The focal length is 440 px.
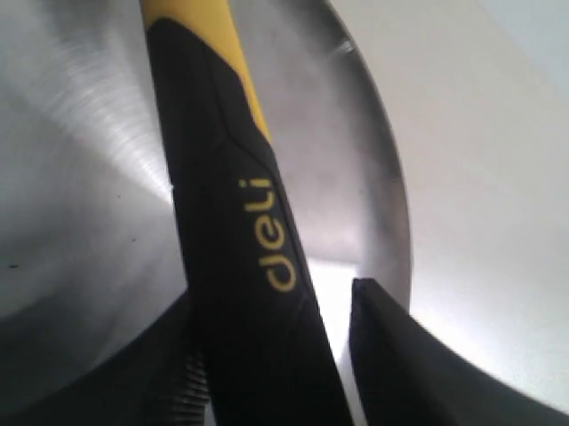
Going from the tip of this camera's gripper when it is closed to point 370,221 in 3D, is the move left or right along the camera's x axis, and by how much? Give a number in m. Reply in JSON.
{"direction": "right", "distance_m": 0.044}

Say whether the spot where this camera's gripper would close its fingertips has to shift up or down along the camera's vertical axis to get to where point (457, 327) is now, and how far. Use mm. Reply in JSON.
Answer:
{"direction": "down", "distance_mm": 56}

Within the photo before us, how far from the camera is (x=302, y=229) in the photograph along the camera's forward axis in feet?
0.656

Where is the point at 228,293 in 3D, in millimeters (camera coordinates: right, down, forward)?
(-10, 19, 82)

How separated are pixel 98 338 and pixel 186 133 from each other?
78mm

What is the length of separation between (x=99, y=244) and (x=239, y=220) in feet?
0.237

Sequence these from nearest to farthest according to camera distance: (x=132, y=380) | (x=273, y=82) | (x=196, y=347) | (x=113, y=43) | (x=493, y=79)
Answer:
(x=132, y=380), (x=196, y=347), (x=113, y=43), (x=273, y=82), (x=493, y=79)

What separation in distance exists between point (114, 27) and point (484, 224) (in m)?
0.296

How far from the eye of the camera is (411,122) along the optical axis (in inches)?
11.35

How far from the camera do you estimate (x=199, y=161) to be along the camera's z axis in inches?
3.53

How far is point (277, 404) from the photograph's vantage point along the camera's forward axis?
75 millimetres

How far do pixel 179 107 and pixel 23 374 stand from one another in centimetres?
8.6

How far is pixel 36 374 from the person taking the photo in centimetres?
12.1

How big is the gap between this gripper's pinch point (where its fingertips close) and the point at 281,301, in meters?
0.040

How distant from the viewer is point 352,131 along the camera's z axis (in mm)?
233

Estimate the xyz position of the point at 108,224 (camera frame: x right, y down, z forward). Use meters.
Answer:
(-0.056, 0.010, 0.140)

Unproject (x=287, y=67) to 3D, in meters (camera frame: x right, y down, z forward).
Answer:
(0.002, -0.059, 0.207)

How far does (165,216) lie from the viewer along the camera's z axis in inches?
6.09

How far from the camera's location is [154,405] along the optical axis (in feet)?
0.208

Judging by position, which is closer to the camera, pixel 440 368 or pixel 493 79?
pixel 440 368

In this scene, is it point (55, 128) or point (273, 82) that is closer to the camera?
point (55, 128)

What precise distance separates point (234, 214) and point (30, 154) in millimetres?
77

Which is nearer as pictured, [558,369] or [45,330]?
[45,330]

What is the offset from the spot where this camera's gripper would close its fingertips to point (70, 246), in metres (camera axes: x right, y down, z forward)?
(-0.065, -0.016, 0.012)

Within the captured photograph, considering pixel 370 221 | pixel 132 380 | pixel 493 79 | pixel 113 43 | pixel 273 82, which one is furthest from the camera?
pixel 493 79

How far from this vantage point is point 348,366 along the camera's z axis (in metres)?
0.205

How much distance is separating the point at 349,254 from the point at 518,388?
224 mm
